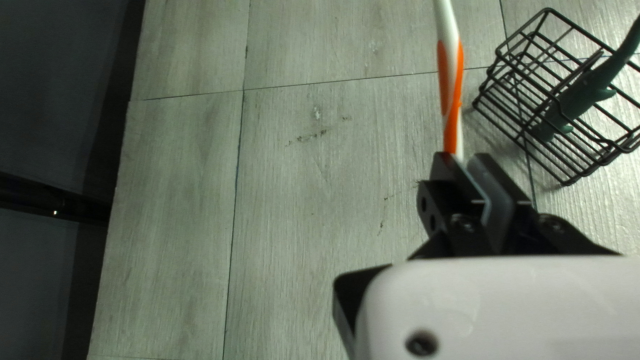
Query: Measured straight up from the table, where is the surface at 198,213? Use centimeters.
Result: 0.0
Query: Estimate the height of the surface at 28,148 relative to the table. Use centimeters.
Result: 3.2
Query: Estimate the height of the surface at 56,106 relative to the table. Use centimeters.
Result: 1.5
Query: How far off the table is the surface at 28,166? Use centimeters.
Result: 2.5
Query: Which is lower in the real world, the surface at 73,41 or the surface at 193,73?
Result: surface at 193,73
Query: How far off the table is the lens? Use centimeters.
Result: 37.1
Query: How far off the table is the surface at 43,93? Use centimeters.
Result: 3.7
